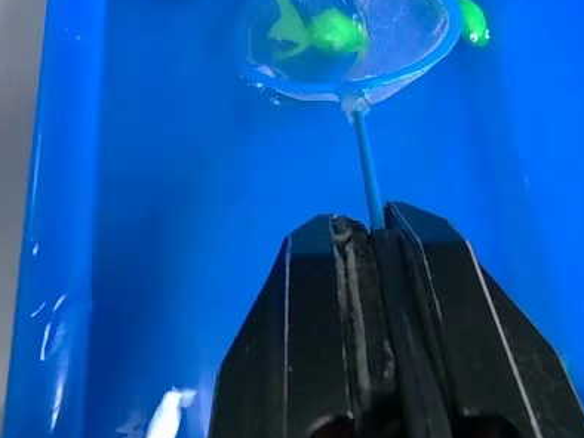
ok so the point at (445, 278) and the point at (33, 412), which one is further away from the camera in this shot
1) the point at (33, 412)
2) the point at (445, 278)
-> 1
What's the as-the-crow-flies distance from the green fish at (316, 28) to the point at (80, 79)?
1) 20.0cm
2) 4.6cm
3) 41.6cm
4) 9.6cm
-> 4
Which is closest to the camera between the point at (440, 299) and the green fish at (316, 28)?
1) the green fish at (316, 28)
2) the point at (440, 299)
-> 2
How far away from the viewer does the point at (320, 48) sit?
1) 11.4cm
2) 18.1cm
-> 2
